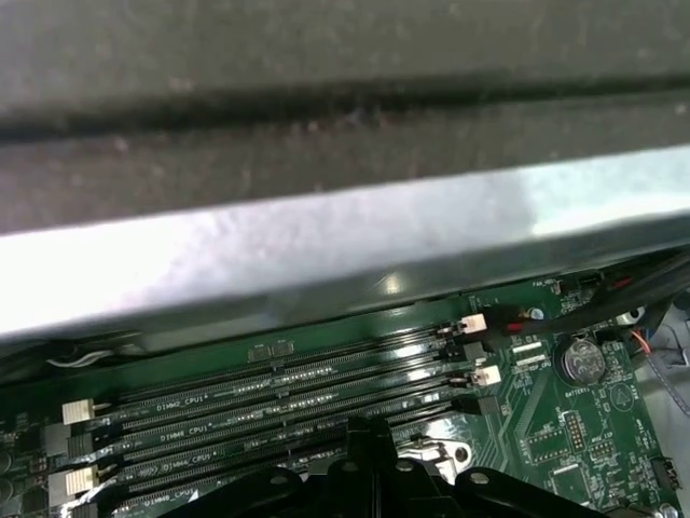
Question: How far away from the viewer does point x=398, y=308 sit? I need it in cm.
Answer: 17.7 centimetres.

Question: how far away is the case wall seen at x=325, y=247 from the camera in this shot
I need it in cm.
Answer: 2.6 centimetres.

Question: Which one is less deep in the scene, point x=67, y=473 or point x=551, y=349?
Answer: Point x=67, y=473.

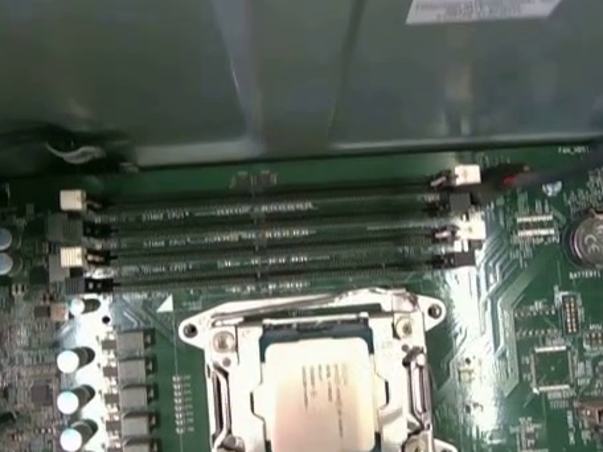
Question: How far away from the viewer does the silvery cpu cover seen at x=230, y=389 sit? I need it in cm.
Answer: 19.0 centimetres.

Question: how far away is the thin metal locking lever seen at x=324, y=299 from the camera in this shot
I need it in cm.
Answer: 19.8 centimetres.

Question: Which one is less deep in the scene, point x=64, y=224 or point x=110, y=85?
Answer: Point x=110, y=85.

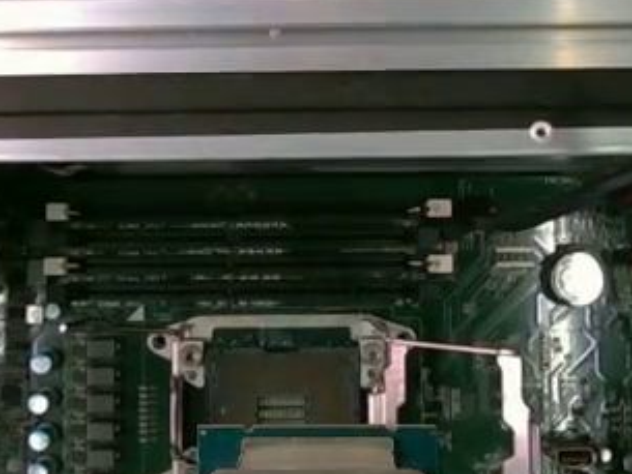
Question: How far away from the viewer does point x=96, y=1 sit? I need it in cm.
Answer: 34.1 centimetres.

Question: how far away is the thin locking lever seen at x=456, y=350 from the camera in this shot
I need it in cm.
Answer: 32.1 centimetres.

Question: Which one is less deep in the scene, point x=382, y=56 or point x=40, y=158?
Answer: Point x=40, y=158.

